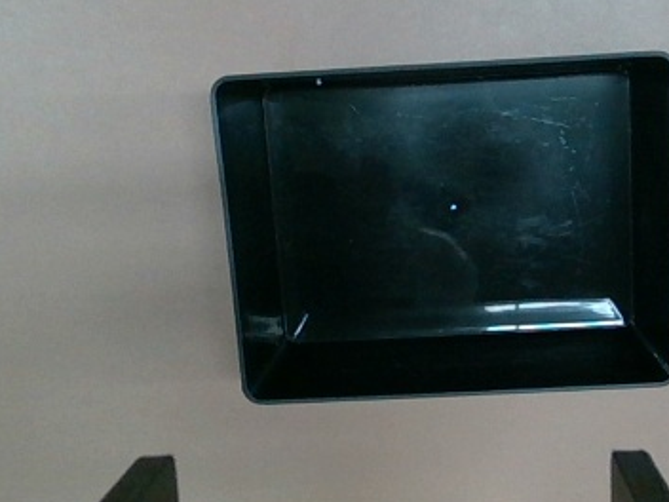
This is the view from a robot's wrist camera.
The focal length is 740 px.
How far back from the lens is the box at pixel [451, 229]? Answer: Approximately 60.9 centimetres.
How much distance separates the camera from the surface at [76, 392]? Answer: Looks like 70.7 centimetres.
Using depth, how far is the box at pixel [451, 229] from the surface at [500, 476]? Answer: Straight line: 23.1 centimetres.
